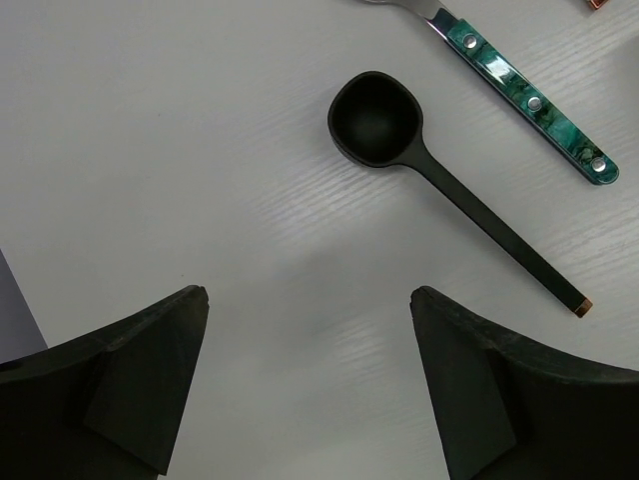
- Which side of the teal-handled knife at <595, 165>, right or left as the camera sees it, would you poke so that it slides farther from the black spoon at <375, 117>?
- left
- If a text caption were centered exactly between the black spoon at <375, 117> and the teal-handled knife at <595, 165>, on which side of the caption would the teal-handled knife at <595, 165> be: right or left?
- right
